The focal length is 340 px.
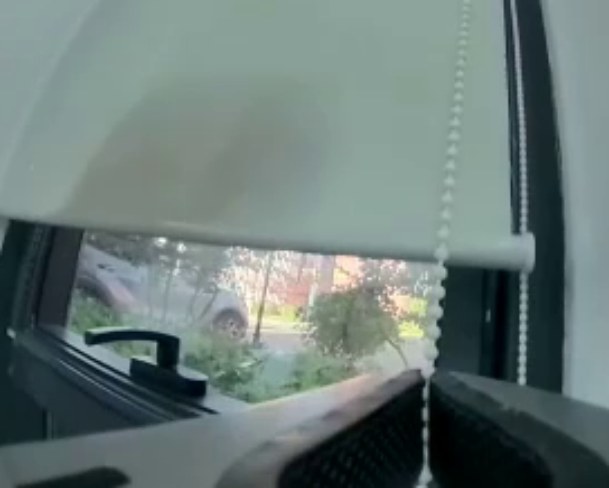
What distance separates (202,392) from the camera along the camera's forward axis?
1.257 feet

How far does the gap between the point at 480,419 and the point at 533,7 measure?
0.327 metres

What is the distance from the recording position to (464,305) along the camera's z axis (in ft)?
0.747

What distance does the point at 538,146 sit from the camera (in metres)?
0.185

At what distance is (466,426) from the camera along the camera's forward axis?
7.9 cm

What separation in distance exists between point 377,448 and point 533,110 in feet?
0.771

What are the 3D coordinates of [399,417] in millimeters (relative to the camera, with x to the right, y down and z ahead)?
(24, 51, 91)

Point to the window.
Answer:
(274, 301)

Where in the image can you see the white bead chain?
(460, 88)

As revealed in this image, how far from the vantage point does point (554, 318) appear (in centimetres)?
16.3

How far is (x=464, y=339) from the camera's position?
0.222 m

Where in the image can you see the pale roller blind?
(251,48)

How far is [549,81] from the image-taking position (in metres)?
0.191

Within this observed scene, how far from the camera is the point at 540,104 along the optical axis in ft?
0.624

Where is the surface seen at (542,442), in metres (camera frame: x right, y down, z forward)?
(0.046, 0.045, 0.055)
